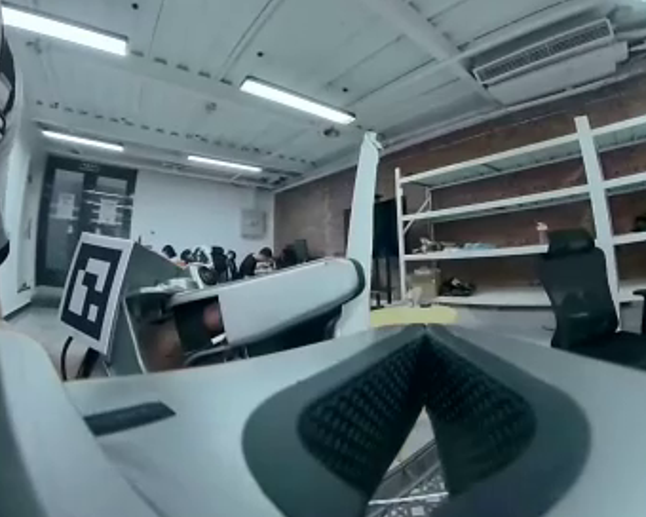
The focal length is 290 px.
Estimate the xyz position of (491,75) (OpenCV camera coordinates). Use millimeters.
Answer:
(1284, -1462, 1694)

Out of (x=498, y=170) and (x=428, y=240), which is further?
(x=428, y=240)

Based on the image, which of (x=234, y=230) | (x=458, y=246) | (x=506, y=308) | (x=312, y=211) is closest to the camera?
(x=506, y=308)

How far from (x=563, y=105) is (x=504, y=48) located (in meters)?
0.81

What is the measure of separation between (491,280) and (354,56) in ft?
7.80

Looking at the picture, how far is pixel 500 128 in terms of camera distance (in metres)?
2.21

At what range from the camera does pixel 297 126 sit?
3352 mm

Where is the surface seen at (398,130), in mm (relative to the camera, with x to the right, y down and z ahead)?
(887, -1616, 3311)

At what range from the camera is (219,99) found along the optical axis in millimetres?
2590

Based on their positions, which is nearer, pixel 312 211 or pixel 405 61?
pixel 405 61

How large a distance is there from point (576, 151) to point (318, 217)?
3.57 meters

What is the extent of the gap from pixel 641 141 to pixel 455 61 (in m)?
1.69

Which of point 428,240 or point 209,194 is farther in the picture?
point 209,194

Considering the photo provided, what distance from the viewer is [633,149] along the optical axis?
119.7 centimetres

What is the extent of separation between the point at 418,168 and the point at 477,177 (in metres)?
0.85

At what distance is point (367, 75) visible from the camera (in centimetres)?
225.6

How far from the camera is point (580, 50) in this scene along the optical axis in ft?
3.60

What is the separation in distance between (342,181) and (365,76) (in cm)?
180.2

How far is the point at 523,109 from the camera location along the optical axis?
6.460 feet

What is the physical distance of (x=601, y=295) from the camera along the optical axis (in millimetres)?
1098

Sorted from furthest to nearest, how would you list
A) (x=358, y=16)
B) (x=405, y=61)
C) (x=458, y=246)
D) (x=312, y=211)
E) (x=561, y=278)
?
(x=312, y=211)
(x=458, y=246)
(x=405, y=61)
(x=358, y=16)
(x=561, y=278)

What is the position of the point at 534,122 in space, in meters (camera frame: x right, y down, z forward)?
(1.886, -1.191, 1.900)

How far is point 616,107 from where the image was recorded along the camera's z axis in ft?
4.07
